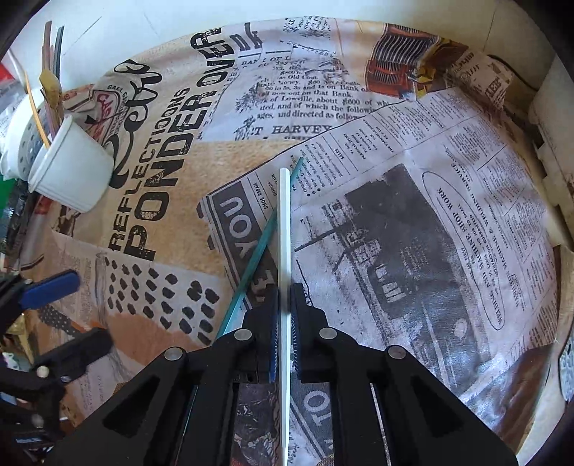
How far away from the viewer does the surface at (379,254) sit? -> It's about 12.3cm away.
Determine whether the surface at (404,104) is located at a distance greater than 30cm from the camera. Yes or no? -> No.
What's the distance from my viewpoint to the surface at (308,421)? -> Its depth is about 10.2cm.
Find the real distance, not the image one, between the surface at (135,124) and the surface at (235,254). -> Around 24.0cm, point to point.
